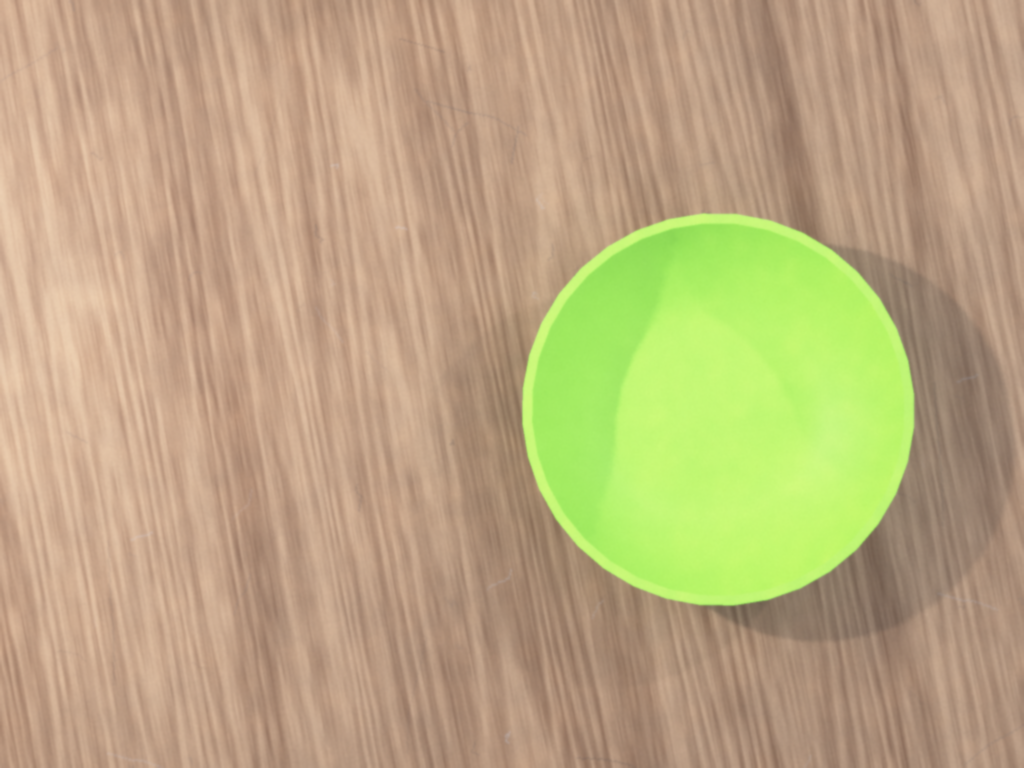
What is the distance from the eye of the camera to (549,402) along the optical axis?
17.95 inches

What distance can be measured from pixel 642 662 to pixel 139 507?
0.596ft

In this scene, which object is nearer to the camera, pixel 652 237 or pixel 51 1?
pixel 652 237

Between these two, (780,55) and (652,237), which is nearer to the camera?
(652,237)

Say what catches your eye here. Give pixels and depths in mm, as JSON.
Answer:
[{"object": "bowl", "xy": [718, 409], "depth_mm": 473}]

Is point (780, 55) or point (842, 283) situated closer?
point (842, 283)

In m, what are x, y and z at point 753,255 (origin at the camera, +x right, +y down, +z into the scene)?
(0.081, -0.043, 0.460)

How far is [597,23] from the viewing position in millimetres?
481

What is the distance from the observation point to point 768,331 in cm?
47.3

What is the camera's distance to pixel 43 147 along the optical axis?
1.574 feet

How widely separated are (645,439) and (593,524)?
0.125 feet

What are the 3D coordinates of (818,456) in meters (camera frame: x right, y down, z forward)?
(0.105, 0.025, 0.469)

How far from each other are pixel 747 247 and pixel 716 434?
65 millimetres

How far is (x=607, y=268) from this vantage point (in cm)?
45.2

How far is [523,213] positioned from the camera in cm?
47.9

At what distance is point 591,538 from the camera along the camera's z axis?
0.448 metres

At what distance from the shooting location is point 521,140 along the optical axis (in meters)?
0.480

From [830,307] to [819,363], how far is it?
0.82 inches
